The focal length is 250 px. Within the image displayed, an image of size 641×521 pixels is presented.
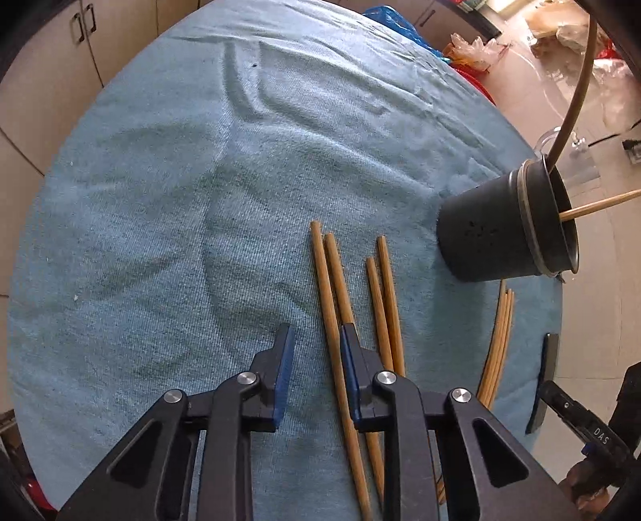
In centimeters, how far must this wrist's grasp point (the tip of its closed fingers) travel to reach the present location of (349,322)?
1.8

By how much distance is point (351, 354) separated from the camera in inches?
3.71

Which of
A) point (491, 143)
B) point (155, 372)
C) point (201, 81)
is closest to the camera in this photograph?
point (155, 372)

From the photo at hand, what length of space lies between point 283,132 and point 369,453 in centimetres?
22.3

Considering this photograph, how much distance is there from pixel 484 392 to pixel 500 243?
0.144m

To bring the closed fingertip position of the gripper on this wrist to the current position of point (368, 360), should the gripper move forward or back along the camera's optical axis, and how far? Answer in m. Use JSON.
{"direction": "back", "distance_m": 0.039}

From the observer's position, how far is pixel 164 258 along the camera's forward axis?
0.362 feet

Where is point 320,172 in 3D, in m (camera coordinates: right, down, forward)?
(0.001, -0.060, 0.149)

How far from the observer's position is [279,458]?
112mm

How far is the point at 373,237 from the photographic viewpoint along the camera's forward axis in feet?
0.508

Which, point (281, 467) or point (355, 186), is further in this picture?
point (355, 186)

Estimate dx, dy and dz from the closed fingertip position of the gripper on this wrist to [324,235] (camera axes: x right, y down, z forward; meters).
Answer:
(0.004, -0.053, 0.013)

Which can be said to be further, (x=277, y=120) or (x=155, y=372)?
(x=277, y=120)

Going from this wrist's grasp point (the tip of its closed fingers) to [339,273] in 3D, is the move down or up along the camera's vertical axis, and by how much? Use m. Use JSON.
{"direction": "up", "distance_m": 0.031}

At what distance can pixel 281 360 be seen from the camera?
9.1cm

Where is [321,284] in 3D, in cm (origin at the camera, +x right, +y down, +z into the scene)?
(0.2, 1.0, 13.4)

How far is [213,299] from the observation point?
0.385 ft

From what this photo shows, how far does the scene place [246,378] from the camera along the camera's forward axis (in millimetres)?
77

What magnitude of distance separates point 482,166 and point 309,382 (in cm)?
28.8

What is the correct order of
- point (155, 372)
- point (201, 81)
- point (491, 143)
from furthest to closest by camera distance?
point (491, 143), point (201, 81), point (155, 372)

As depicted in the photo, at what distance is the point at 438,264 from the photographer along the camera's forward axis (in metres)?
0.172

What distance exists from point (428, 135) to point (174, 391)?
0.870 ft

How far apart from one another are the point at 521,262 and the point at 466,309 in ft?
0.235

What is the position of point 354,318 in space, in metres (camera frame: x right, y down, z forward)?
(0.021, 0.030, 0.141)

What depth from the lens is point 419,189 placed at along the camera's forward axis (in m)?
0.176

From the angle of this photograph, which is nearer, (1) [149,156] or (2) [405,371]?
(1) [149,156]
